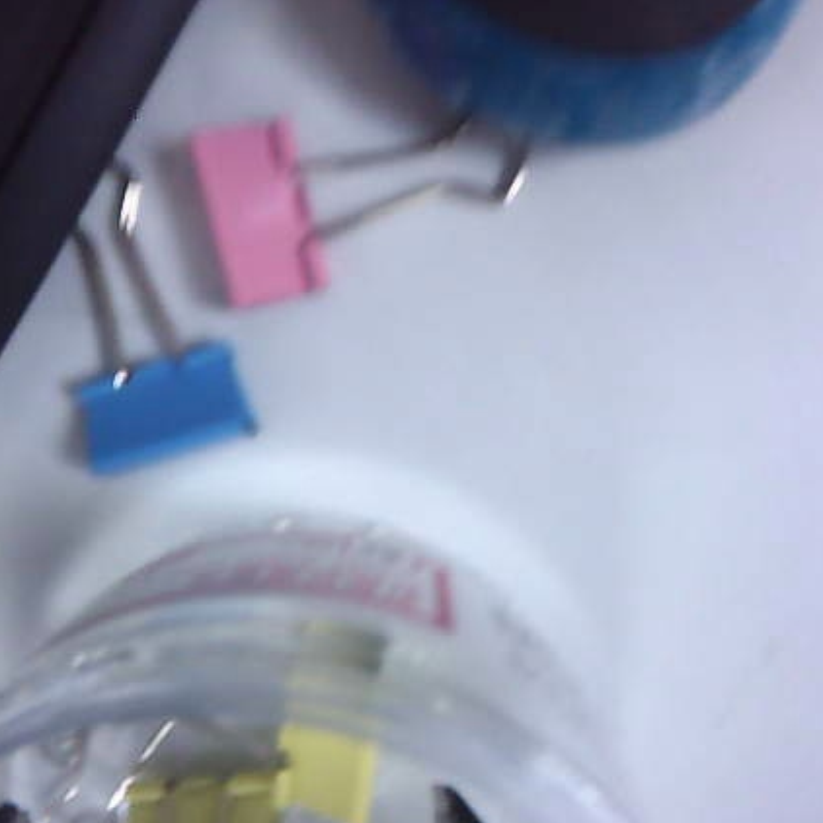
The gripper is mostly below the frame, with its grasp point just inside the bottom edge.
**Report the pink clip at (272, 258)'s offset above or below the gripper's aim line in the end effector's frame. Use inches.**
Move 1.7 in up.

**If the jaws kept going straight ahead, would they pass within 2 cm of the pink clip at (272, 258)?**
No.

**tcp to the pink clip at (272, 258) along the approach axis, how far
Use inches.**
About 2.4 in along the axis.

